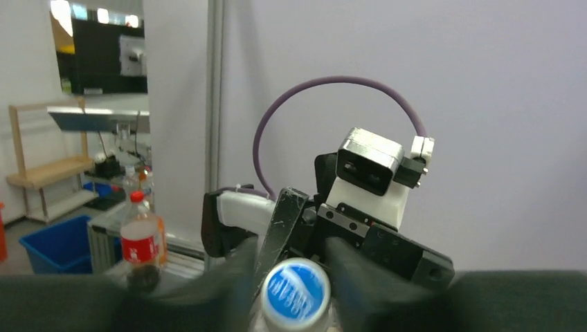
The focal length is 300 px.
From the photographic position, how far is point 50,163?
2474mm

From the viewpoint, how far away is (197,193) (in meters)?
1.01

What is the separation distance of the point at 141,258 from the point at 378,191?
0.78 m

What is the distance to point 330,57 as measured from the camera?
2.168ft

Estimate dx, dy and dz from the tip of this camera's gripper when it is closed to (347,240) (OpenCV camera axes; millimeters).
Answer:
(41, 20, 90)

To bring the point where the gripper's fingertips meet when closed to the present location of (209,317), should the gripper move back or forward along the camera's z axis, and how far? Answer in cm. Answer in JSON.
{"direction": "back", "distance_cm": 8.9}

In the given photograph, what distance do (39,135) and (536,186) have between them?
10.177 ft

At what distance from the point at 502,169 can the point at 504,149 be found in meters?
0.04

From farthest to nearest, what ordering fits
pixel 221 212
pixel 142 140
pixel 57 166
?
pixel 57 166 → pixel 142 140 → pixel 221 212

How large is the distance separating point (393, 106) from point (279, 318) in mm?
607

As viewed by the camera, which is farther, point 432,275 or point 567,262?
point 567,262

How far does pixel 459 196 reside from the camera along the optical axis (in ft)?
2.21

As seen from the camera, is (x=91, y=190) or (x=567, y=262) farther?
(x=91, y=190)

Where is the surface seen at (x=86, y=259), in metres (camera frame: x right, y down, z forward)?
(-1.046, 0.446, 1.466)

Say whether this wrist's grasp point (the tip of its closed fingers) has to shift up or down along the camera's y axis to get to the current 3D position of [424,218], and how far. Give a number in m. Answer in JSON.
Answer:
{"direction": "down", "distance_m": 0.082}

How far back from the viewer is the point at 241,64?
72.2 cm

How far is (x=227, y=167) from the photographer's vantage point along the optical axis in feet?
2.68

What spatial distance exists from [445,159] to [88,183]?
314.3 cm

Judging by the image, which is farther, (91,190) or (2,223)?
(91,190)

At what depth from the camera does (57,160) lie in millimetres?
2534

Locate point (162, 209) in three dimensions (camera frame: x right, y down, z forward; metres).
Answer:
(-0.500, 0.146, 1.096)

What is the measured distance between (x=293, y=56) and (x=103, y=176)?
134.9cm

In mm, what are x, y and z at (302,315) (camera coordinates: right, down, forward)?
(2, 58, 119)

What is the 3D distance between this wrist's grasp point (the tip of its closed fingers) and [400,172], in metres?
0.10

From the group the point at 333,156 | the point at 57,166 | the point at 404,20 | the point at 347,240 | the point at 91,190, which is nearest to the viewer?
the point at 347,240

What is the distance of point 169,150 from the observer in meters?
1.01

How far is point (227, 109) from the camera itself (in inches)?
30.18
